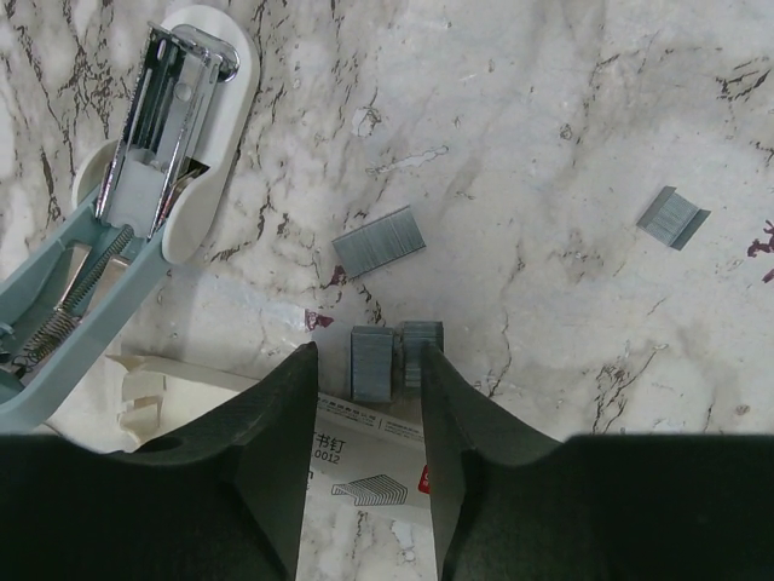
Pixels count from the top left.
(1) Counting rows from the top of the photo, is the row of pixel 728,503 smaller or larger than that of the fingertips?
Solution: Larger.
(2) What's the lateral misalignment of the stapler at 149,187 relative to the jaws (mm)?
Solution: Left 57 mm.
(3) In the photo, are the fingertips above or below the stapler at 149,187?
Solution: Below.
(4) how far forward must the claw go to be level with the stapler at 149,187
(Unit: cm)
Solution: 2.0 cm.
